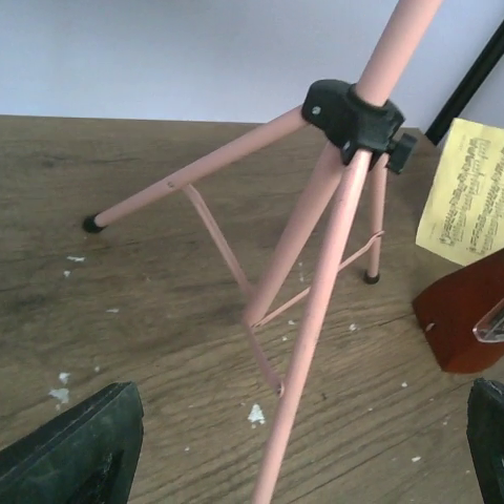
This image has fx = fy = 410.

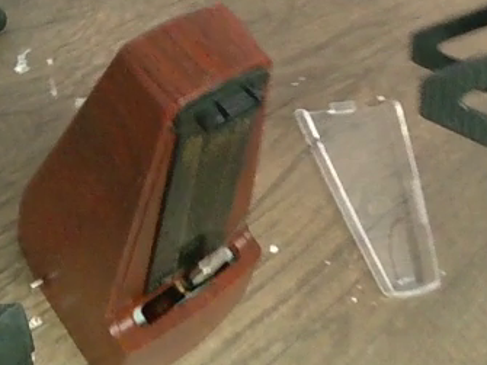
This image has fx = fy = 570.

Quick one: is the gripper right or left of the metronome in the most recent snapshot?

Right.

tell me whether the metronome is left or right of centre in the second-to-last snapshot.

Right.

